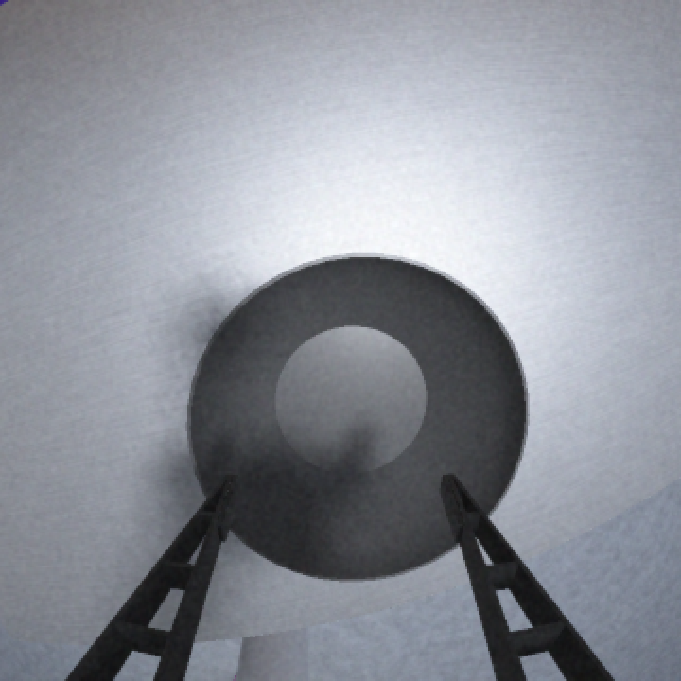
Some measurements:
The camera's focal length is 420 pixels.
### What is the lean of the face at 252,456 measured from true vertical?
Approx. 34°.

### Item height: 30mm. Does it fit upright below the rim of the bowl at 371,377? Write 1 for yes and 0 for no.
1

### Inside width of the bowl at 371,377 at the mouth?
Approx. 152mm.

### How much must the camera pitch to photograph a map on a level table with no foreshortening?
Approx. 7°.

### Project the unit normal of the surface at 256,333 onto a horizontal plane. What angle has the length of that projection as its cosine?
Approx. 30°.

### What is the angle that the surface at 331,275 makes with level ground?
Approx. 69°.

